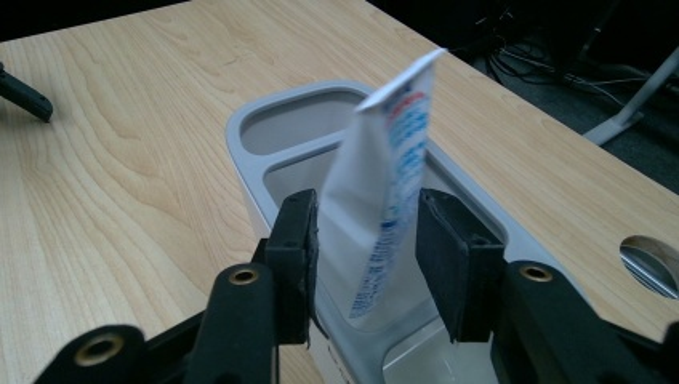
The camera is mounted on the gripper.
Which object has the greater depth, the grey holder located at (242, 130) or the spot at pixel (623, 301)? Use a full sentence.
Between the grey holder located at (242, 130) and the spot at pixel (623, 301), the greater distance from the camera belongs to the spot at pixel (623, 301).
